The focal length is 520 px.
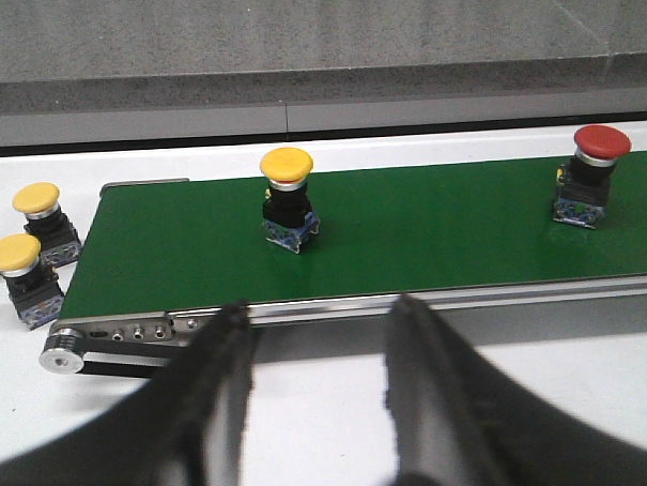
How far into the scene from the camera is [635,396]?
0.39 m

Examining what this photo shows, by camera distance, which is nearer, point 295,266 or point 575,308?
point 295,266

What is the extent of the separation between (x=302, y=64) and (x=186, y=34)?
17.3 cm

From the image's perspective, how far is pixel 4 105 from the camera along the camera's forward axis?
22.97 inches

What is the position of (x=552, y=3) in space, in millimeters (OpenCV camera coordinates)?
(313, -327, 709)

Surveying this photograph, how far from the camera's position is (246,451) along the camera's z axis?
36.8cm

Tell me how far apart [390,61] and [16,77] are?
1.360 feet

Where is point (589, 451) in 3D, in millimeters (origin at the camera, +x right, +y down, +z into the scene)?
(32, 25, 65)

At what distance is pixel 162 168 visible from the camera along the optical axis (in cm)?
60.6

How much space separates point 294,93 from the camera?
0.60m

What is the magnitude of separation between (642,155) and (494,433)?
0.51m

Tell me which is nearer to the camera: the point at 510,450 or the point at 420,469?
the point at 510,450

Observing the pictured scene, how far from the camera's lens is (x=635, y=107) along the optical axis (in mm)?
655

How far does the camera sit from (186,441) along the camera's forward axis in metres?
0.07

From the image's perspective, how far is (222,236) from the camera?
42.4 cm

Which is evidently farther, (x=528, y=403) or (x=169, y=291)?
(x=169, y=291)

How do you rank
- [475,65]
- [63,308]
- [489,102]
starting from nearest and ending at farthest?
[63,308], [475,65], [489,102]

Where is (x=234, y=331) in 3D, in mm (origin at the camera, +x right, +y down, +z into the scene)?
(-18, 18, 108)

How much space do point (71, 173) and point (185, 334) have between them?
326 millimetres

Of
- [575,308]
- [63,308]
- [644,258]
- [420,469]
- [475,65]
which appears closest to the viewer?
[420,469]

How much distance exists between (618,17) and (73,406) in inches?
29.48

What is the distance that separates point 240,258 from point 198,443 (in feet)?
1.09

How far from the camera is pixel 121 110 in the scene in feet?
1.97
